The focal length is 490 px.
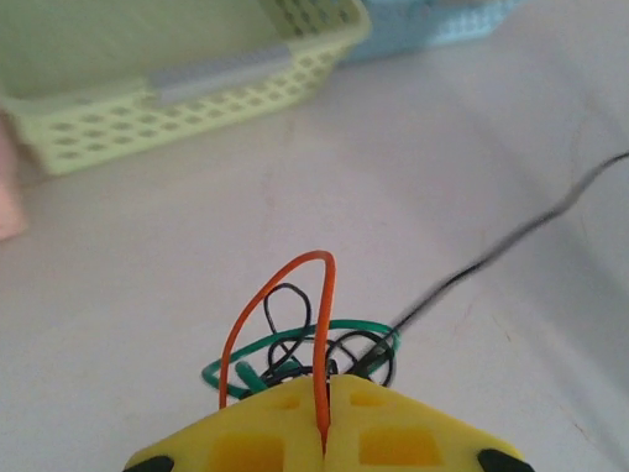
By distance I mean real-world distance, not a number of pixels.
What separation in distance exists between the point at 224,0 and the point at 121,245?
20.8 centimetres

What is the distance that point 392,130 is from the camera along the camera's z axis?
375mm

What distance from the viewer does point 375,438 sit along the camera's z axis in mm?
73

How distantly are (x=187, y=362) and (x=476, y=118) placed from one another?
0.303 m

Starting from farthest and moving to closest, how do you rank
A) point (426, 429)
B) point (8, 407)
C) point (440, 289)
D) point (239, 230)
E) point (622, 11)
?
point (622, 11) → point (440, 289) → point (239, 230) → point (8, 407) → point (426, 429)

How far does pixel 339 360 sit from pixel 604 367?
208 mm

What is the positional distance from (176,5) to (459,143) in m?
0.242

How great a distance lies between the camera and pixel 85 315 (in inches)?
10.25

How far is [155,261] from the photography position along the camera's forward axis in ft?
0.926

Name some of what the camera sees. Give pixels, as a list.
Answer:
- orange cable (326, 297)

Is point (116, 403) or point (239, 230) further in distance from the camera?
point (239, 230)

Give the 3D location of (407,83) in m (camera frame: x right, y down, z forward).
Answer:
(0.077, -0.127, 0.399)

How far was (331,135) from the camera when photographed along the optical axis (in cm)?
35.5

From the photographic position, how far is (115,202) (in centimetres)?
28.7

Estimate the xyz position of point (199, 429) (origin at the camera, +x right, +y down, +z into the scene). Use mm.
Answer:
(-17, 28, 72)

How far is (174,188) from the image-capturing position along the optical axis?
302 mm

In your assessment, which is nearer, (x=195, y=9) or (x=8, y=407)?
(x=8, y=407)

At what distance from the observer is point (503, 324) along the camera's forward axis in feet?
1.121
